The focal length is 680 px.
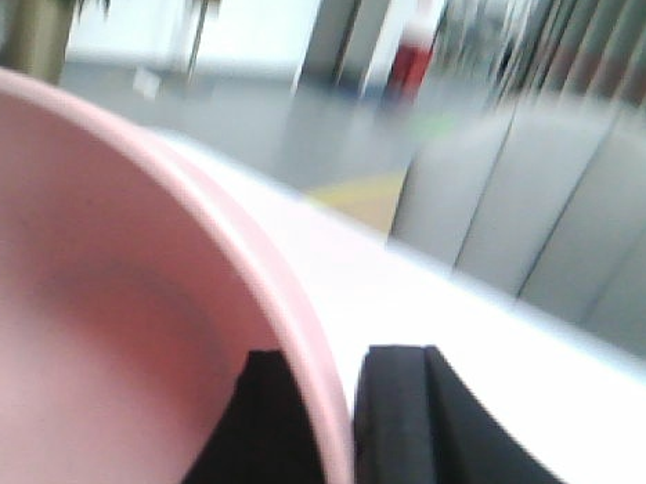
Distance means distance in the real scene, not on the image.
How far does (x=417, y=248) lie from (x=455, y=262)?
78 millimetres

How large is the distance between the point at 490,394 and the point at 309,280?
0.609 ft

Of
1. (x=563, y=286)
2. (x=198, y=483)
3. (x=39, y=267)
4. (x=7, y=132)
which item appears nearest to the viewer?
(x=198, y=483)

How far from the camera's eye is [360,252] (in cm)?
70.6

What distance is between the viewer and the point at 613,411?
56.3 cm

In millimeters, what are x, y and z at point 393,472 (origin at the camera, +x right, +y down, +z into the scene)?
(9, 28, 85)

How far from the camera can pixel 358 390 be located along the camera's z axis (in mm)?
102

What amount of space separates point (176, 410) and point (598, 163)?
1073mm

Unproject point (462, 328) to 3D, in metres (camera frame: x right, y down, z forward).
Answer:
(0.127, 0.078, 0.621)

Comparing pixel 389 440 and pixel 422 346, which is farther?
pixel 422 346

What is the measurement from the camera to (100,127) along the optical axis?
99mm

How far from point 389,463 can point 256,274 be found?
0.03 metres

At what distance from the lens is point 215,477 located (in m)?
0.08

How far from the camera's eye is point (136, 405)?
0.15 meters

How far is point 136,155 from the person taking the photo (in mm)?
97

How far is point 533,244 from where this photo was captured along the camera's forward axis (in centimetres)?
113.5

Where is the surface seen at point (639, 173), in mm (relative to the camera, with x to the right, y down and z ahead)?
(490, -106, 1053)

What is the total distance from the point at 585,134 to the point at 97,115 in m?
1.12

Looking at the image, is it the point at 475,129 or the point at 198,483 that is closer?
the point at 198,483

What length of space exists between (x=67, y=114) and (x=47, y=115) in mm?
16

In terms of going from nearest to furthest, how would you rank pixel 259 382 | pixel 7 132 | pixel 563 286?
1. pixel 259 382
2. pixel 7 132
3. pixel 563 286

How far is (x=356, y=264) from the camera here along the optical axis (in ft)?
2.22

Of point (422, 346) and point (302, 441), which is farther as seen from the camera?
point (422, 346)
